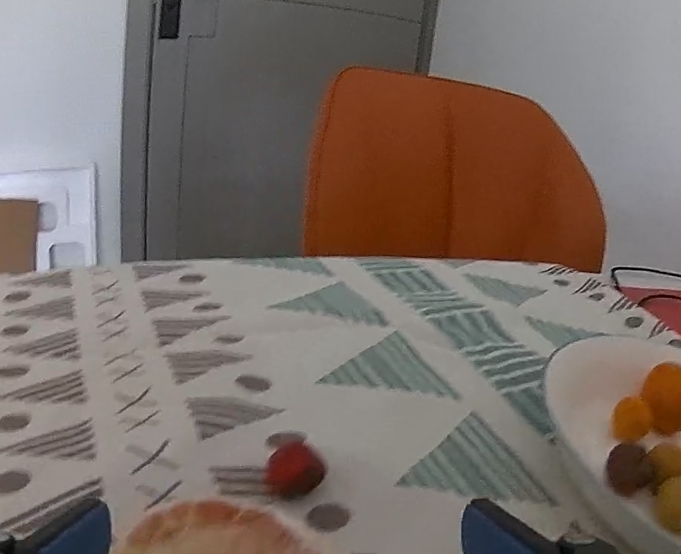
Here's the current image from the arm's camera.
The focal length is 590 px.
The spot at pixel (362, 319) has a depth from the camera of 37.8cm.
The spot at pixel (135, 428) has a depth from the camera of 24.5cm.
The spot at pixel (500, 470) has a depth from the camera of 25.9cm.
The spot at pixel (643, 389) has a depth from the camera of 31.0cm.
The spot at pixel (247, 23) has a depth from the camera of 146.2cm.
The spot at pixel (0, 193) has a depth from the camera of 135.6cm.
